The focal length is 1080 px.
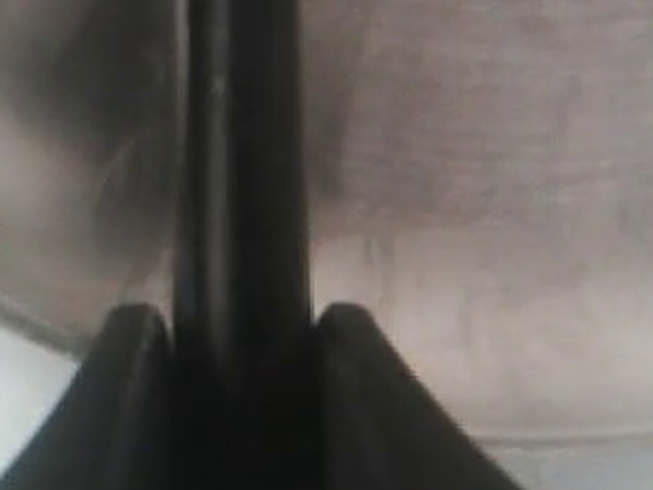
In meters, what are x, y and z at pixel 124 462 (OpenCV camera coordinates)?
(-0.016, 0.017, 0.087)

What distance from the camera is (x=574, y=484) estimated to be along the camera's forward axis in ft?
0.511

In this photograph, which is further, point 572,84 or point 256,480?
point 572,84

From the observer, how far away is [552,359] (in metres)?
0.142

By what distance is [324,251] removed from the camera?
140 mm

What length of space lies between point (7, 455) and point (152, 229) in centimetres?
3.8

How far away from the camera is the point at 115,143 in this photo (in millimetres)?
130

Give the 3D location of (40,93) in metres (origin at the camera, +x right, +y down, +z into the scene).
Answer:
(-0.035, -0.018, 0.128)

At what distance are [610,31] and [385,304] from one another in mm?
44

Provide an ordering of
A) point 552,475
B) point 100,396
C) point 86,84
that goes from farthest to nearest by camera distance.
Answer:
1. point 552,475
2. point 86,84
3. point 100,396

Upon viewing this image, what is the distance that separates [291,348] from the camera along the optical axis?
0.371 ft

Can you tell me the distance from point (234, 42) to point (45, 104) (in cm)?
2.8

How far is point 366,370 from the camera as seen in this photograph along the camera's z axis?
102 mm

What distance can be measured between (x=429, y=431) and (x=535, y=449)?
0.202 ft

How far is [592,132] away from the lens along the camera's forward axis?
0.141m

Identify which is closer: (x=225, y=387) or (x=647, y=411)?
(x=225, y=387)

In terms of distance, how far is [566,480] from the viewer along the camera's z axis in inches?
6.12

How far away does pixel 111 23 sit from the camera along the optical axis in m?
0.127

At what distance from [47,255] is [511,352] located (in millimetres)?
60

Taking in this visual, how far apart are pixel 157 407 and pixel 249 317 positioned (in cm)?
1.5

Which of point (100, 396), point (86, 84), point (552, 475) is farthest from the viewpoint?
point (552, 475)

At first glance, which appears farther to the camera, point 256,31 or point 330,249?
point 330,249

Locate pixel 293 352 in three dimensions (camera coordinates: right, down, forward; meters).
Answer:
(-0.003, 0.011, 0.113)
